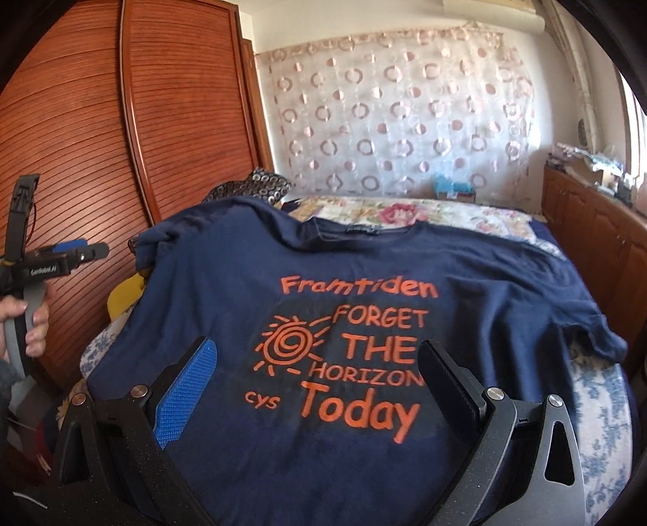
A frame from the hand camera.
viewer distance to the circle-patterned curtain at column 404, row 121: 164.3cm.
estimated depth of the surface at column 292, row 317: 26.7cm.
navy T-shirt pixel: column 364, row 283
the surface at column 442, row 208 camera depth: 118.2cm.
